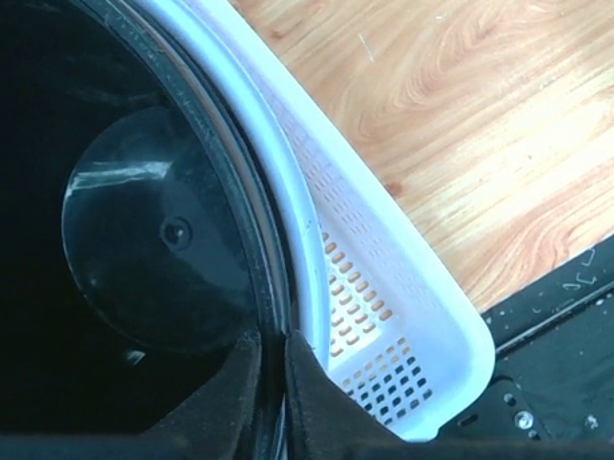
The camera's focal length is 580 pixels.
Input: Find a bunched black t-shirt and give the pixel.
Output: There isn't a bunched black t-shirt in this view.
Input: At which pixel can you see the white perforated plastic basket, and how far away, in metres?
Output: [367, 324], 0.445m
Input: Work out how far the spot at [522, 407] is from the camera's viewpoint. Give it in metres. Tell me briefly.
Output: I'd say 0.440m.
